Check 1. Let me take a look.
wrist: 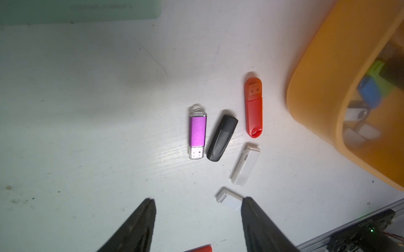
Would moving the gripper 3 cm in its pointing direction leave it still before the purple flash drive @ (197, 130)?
Yes
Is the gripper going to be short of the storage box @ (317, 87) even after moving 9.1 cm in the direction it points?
No
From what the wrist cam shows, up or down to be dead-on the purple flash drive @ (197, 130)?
Up
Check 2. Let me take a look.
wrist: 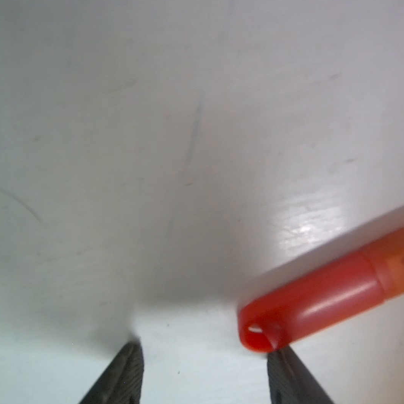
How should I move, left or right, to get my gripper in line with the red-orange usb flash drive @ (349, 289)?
Right
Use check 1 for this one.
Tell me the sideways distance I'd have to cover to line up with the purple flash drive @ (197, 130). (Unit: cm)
Left: 0.3 cm
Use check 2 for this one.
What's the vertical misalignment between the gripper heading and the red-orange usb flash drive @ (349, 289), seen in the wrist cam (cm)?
Up: 3.6 cm
